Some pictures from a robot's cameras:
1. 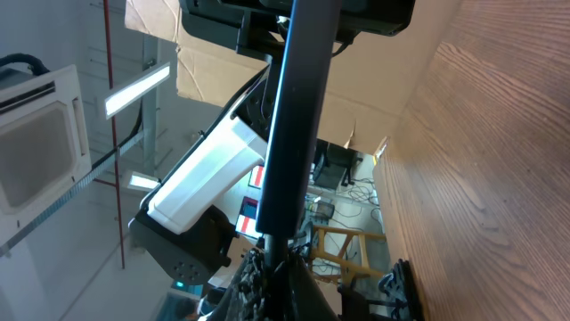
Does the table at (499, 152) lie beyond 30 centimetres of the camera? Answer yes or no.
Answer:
yes
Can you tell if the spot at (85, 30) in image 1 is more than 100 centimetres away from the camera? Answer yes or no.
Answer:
yes
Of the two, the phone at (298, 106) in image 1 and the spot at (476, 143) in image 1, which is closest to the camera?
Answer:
the phone at (298, 106) in image 1
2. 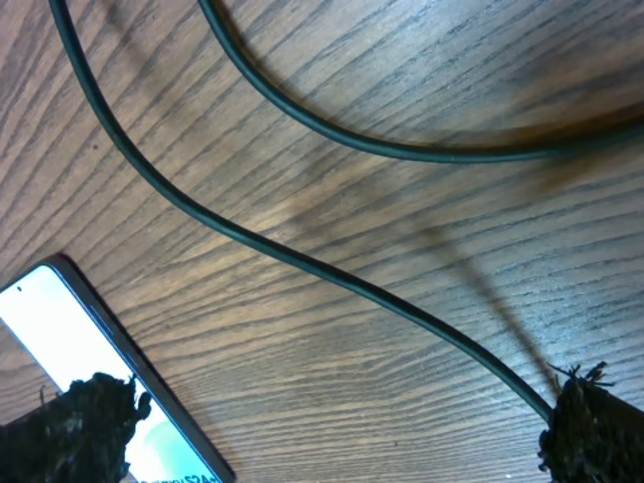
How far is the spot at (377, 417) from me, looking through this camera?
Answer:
about 18.8 centimetres
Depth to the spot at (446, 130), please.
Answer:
about 12.8 centimetres
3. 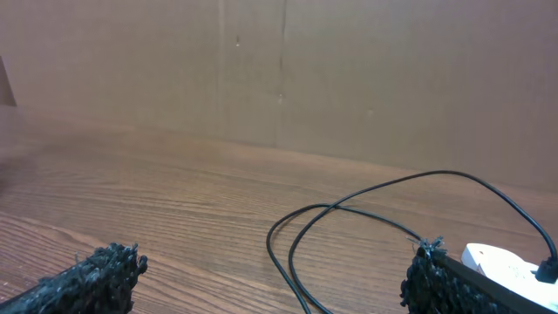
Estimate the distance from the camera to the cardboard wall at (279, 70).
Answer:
about 59.5 centimetres
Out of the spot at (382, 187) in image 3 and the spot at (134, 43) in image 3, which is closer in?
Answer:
the spot at (382, 187) in image 3
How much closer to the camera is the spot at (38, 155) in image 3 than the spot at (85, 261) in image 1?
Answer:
368.0 centimetres
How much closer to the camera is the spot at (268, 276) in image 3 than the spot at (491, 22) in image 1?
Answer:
23.5 centimetres
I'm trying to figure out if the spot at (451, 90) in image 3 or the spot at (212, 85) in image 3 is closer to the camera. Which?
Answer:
the spot at (451, 90) in image 3
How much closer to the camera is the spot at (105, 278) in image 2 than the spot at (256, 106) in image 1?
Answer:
4.0 centimetres
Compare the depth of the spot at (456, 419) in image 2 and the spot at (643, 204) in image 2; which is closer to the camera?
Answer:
the spot at (643, 204) in image 2
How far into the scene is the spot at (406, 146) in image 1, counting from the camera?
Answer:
about 75.1 centimetres
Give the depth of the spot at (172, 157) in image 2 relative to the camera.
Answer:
about 17.0 centimetres
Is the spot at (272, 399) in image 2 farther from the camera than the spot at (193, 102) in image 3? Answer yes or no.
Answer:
no
